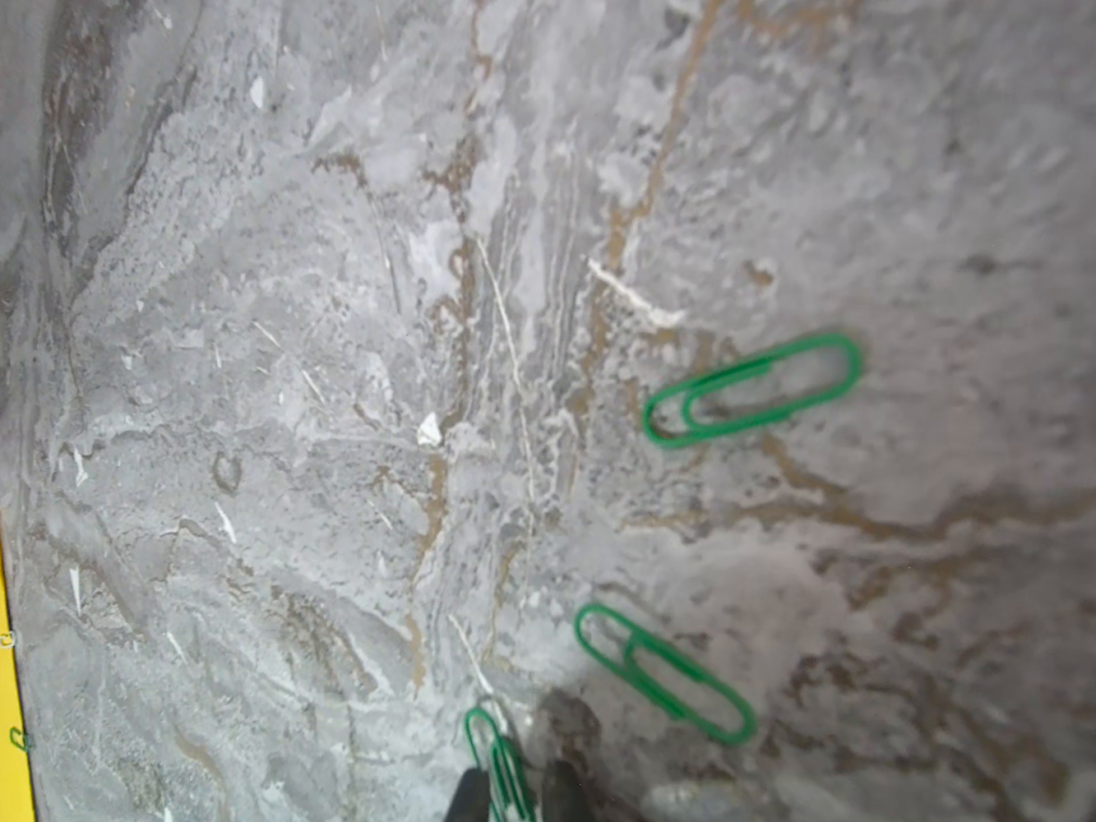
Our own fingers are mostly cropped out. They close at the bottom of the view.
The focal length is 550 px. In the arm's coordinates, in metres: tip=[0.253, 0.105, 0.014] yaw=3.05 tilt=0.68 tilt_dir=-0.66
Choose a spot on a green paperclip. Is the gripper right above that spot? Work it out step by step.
Green paperclip: pixel (507, 788)
Where the gripper would land: (546, 779)
Gap right in the image ≈ -0.009 m
Gap up in the image ≈ -0.005 m
Image right, in the arm's axes = (cos(yaw), sin(yaw)) = (cos(3.05), sin(3.05)) = (-0.996, 0.091)
Image up, in the arm's axes = (-sin(yaw), cos(yaw)) = (-0.091, -0.996)
Move = gap right * image right + gap up * image up = -0.009 * (-0.996, 0.091) + (-0.005) * (-0.091, -0.996) = (0.009, 0.004) m
New position = tip + move = (0.253, 0.105) + (0.009, 0.004) = (0.262, 0.109) m
Distance to move = sqrt(0.009^2 + 0.004^2) = 0.010 m
Lined up (within 0.02 m)? 0.010 < 0.02, so yes
